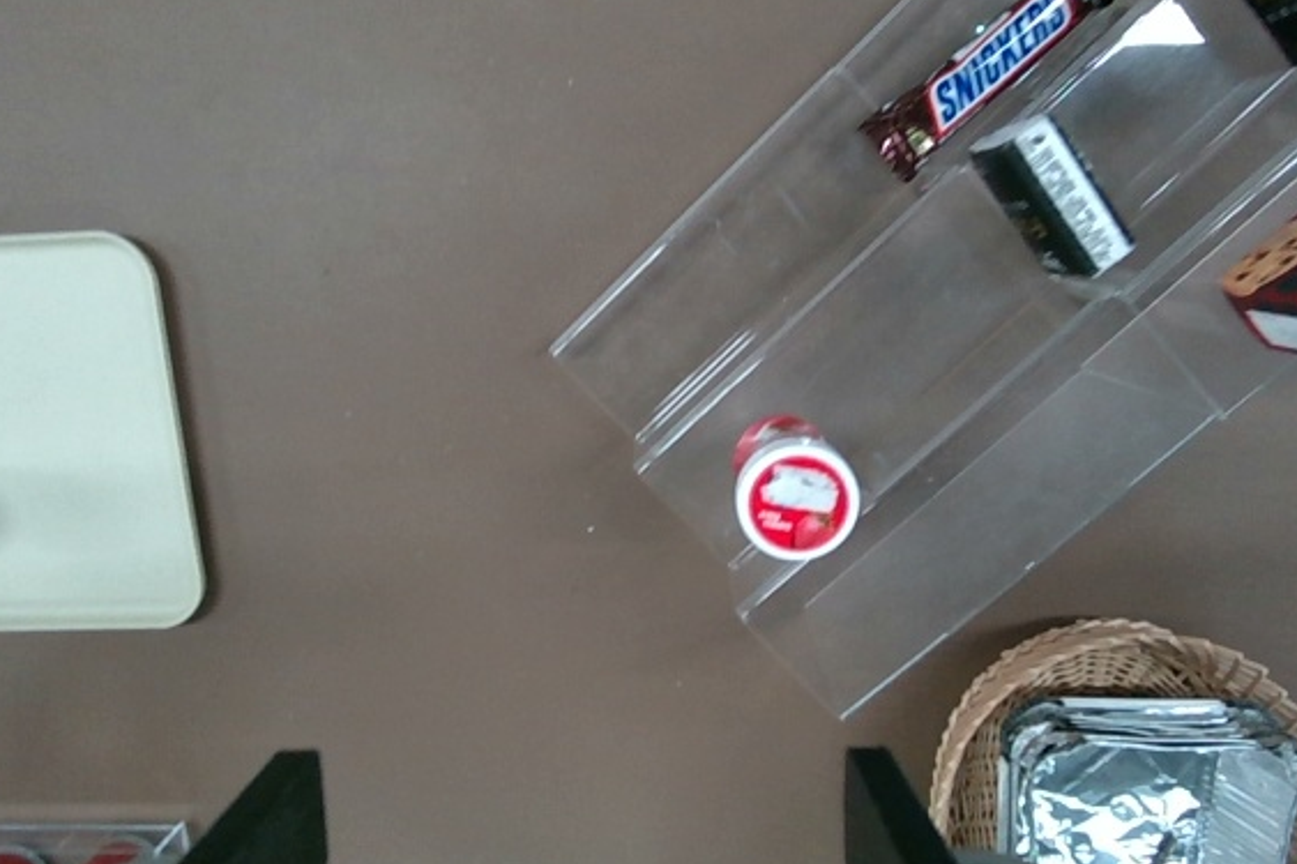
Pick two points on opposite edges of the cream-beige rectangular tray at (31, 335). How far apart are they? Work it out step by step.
Actual span ≈ 27.1 cm
Edge pixels: (41, 236), (50, 628)
Span in the image = √((50 − 41)² + (628 − 236)²) = 392 px
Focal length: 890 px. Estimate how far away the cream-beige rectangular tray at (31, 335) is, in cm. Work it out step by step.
Distance = focal length × actual span / span in the image = 890 × 27.1 / 392 = 61.5 cm
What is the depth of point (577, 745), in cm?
62.1
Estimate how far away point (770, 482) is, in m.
0.395
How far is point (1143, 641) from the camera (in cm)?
54.7
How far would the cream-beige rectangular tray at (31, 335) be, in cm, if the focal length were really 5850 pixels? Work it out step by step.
Distance = focal length × actual span / span in the image = 5850 × 27.1 / 392 = 404.4 cm
